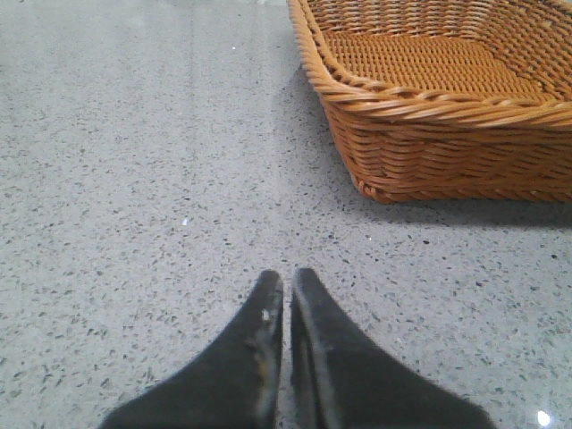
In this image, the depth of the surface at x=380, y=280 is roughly 18cm.
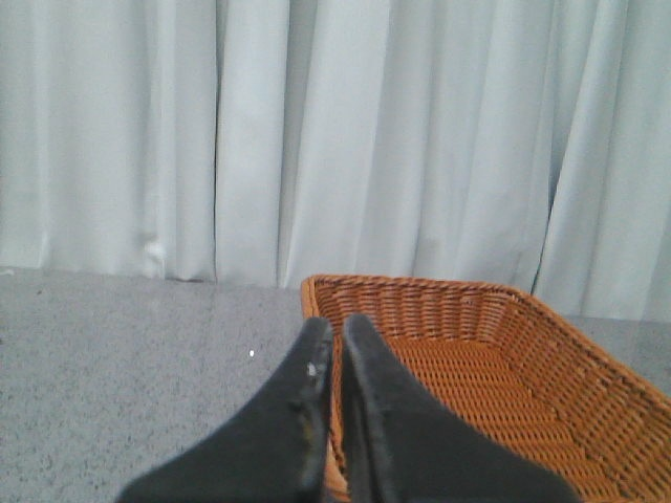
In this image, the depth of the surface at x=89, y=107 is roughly 62cm.
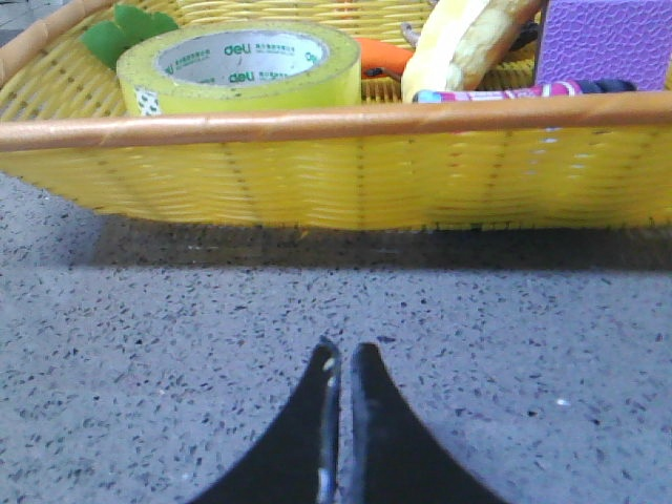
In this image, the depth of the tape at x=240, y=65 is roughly 29cm.
